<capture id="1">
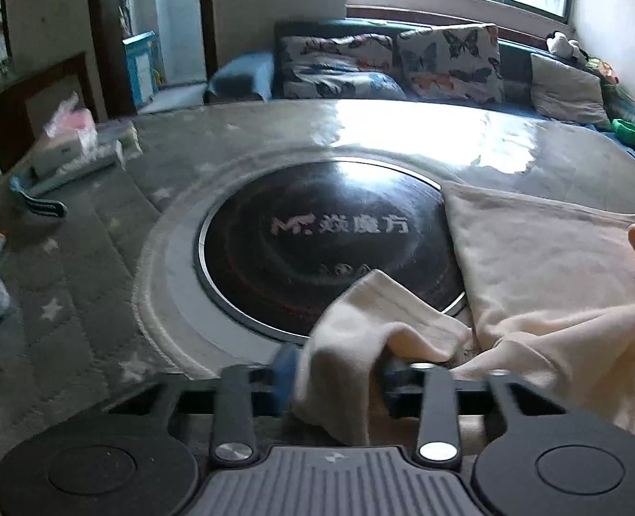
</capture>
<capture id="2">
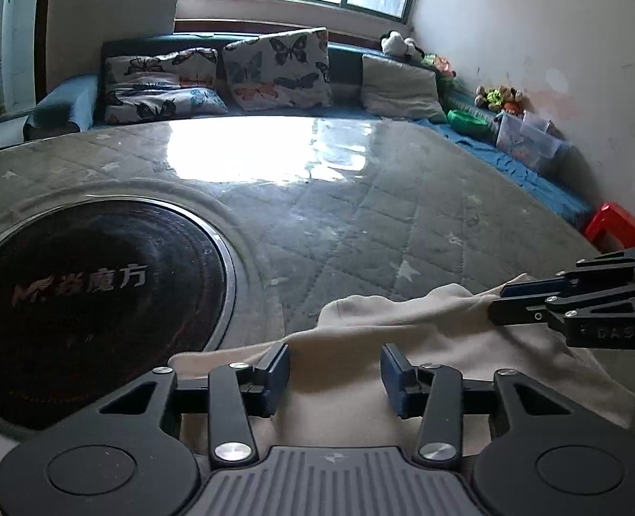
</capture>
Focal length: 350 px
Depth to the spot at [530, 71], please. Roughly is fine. It's roughly 1.74 meters from the lens.
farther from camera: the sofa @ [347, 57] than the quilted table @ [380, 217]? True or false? true
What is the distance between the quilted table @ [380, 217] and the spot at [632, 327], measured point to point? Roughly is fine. It's about 0.25 meters.
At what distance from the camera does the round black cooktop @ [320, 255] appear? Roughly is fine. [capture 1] Somewhere near 0.26 meters.
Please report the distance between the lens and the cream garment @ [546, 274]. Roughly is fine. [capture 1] 0.23 meters.
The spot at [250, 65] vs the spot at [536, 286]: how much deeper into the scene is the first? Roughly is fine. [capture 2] Just about 1.45 meters.
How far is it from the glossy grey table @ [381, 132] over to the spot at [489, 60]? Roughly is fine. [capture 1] Looks like 1.75 meters.
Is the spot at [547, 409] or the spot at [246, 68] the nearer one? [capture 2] That's the spot at [547, 409].
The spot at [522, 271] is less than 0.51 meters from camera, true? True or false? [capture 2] true
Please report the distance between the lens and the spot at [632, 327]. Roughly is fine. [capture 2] I'd say 0.11 meters.
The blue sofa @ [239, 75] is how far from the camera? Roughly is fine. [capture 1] Its depth is about 1.22 meters.
